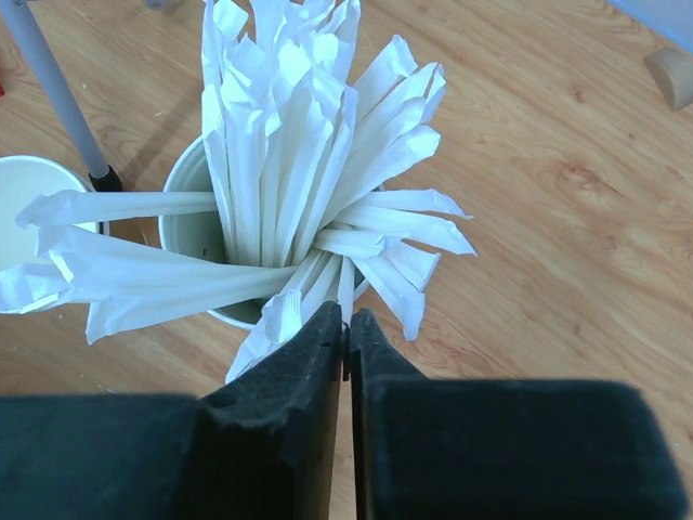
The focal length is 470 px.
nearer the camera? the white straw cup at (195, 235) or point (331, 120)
point (331, 120)
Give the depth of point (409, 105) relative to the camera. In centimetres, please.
15.4 cm
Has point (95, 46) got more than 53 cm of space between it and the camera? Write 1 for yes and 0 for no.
0
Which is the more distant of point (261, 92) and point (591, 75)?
point (591, 75)
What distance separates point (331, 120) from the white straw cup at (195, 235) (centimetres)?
12.1 cm
